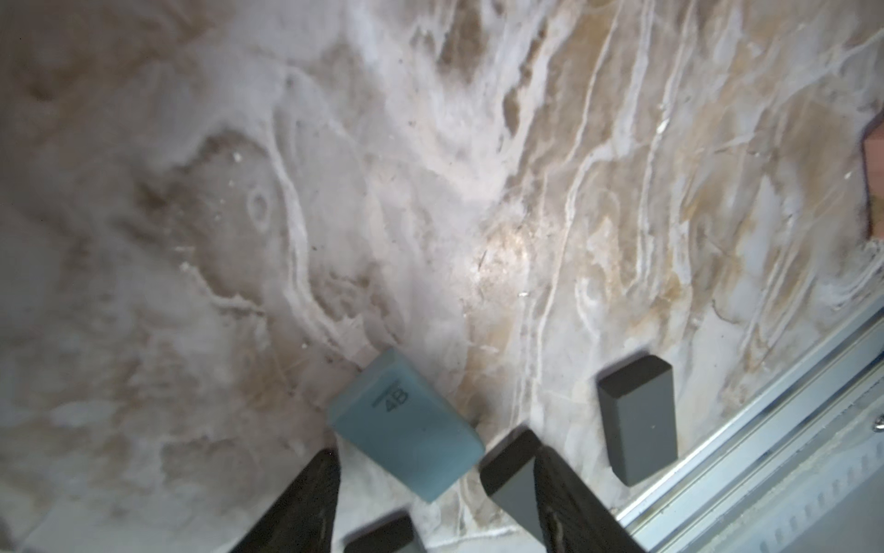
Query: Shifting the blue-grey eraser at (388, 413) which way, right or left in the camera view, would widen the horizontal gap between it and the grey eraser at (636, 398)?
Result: left
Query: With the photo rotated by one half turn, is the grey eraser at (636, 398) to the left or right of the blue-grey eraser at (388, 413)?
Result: left
